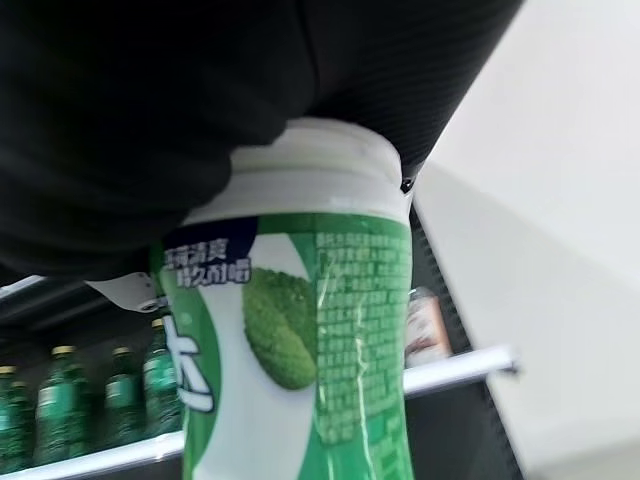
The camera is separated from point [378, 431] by 8 cm.
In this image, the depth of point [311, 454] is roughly 7 cm.
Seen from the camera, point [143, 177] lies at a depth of 6 cm.
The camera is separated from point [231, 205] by 7 cm.
